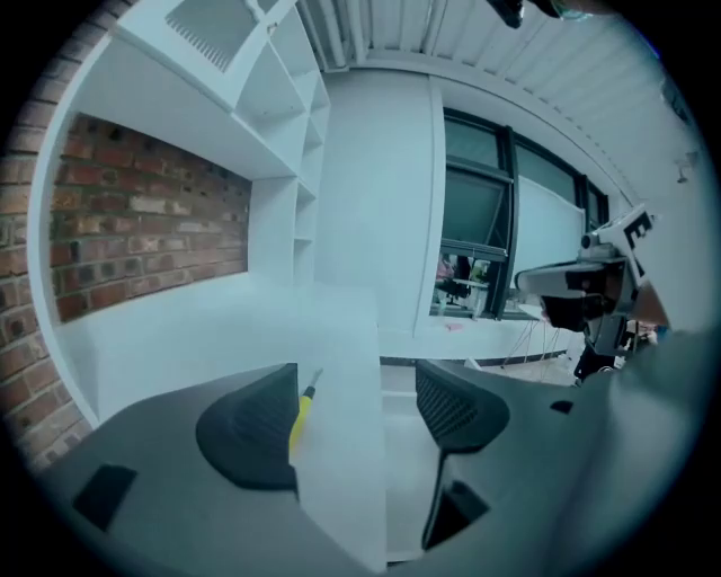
pixel (229,245) vs pixel (471,154), which is further away
A: pixel (229,245) B: pixel (471,154)
B
distance from pixel (471,154) to pixel (484,183)?
A: 25.8 in B: 13.6 in
B
What's the depth of pixel (392,177) in this frame?
A: 42.5 in B: 63.8 in
A
Pixel (484,183) is how far from the camera?
A: 136.9 in B: 52.7 in C: 220.7 in D: 84.9 in
B
Depth-wise, which is further back, pixel (353,228) or pixel (402,406)?
A: pixel (353,228) B: pixel (402,406)
A
